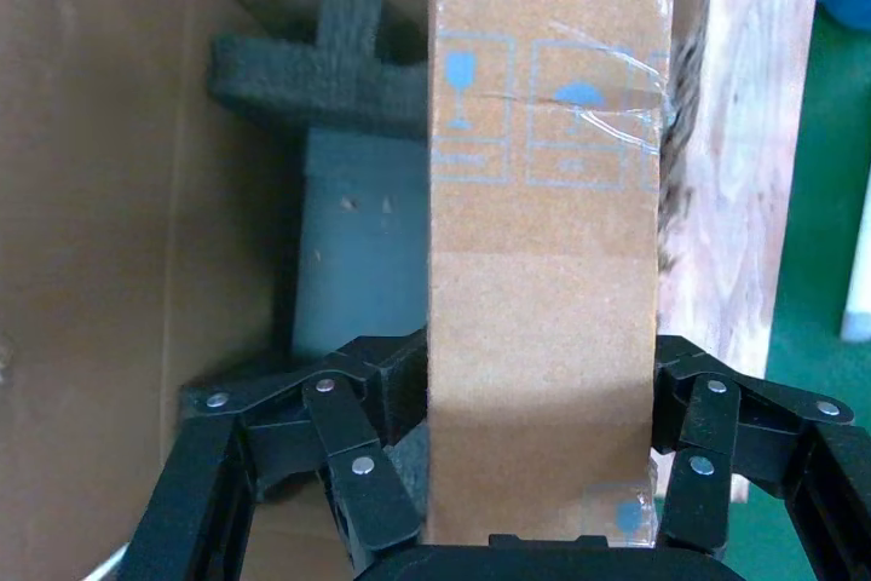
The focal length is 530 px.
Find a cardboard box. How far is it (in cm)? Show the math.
Location: (549, 67)
Edges: (430, 270), (655, 273)
Size in pixels = sqrt((655 - 430)^2 + (273 - 270)^2) = 225 px
Real size ≈ 5.1 cm
Depth = focal length * real size / size in pixels = 530 * 5.1 / 225 = 12.0 cm
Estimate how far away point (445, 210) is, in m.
0.116
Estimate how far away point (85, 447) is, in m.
0.298
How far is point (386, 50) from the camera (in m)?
0.378
